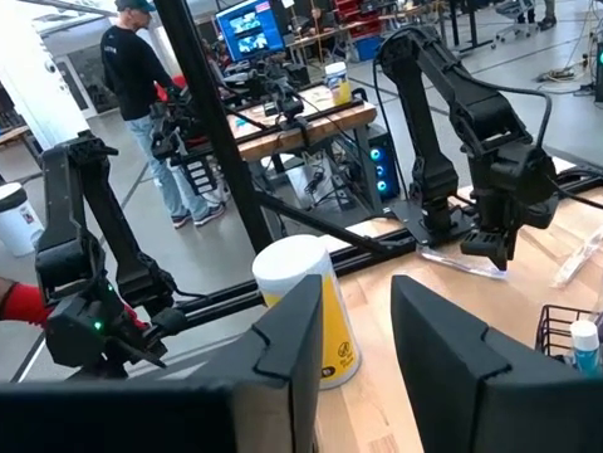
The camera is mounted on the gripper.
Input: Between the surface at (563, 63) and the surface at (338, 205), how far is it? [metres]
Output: 3.61 meters
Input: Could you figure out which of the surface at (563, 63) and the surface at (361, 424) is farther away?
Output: the surface at (563, 63)
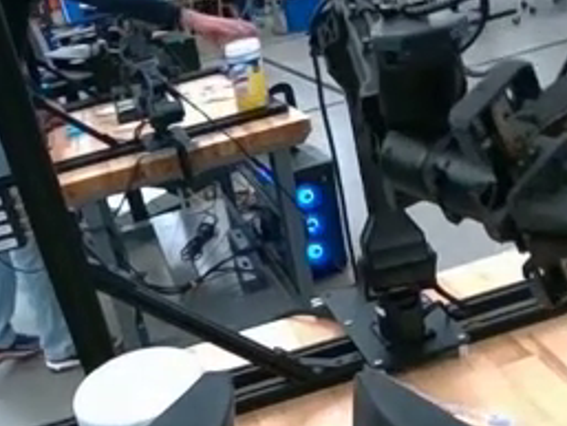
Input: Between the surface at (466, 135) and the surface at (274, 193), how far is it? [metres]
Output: 2.02 meters
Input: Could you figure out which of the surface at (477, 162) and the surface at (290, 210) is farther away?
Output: the surface at (290, 210)
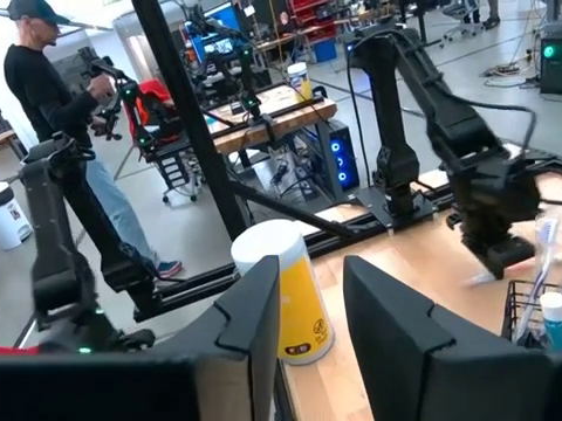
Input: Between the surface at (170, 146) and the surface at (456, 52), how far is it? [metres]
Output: 5.06 meters
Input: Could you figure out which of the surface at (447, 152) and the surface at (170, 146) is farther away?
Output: the surface at (170, 146)
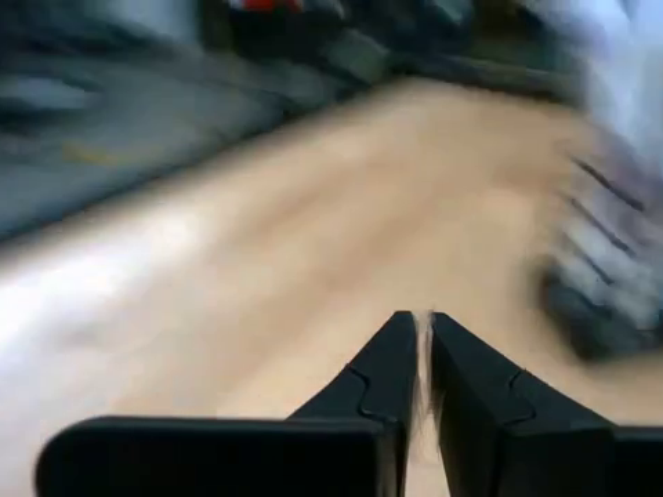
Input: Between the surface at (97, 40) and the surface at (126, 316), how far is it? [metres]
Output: 4.26 meters
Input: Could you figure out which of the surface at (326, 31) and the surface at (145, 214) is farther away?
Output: the surface at (326, 31)
